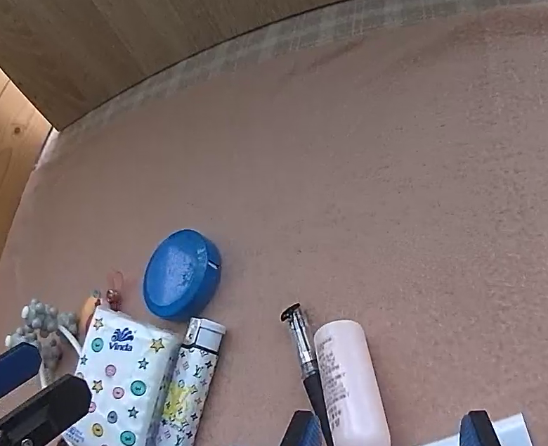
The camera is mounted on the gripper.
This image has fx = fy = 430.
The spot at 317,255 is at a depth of 201 mm.
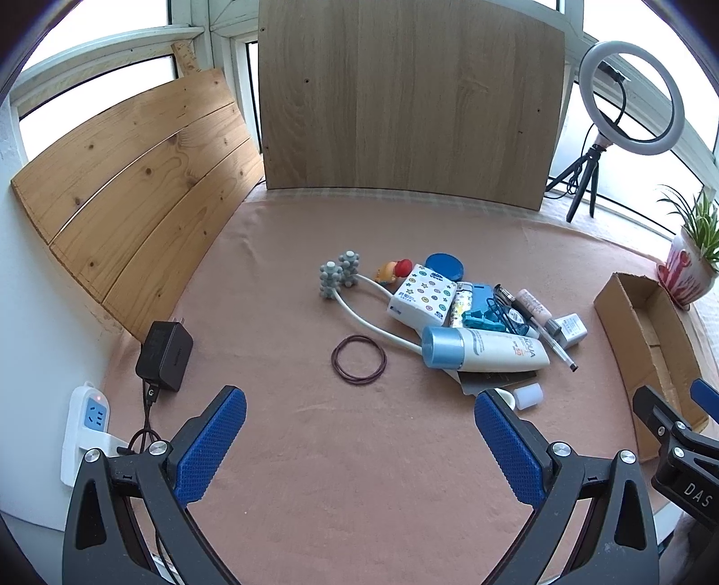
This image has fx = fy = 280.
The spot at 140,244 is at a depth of 249 mm.
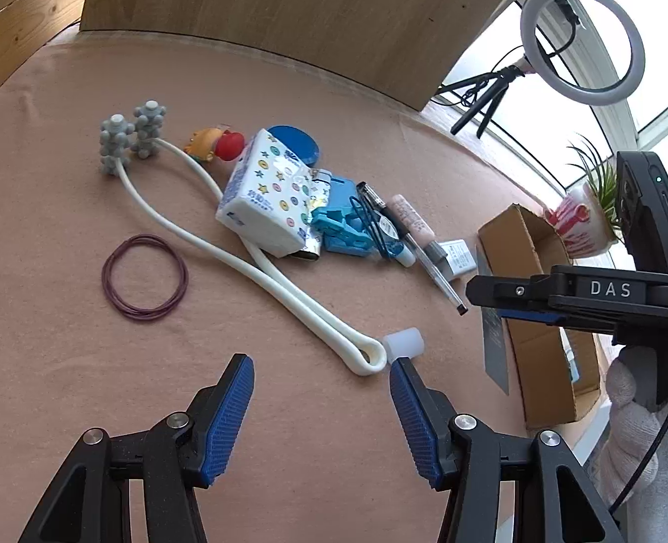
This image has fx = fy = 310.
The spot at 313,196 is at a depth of 223 mm.
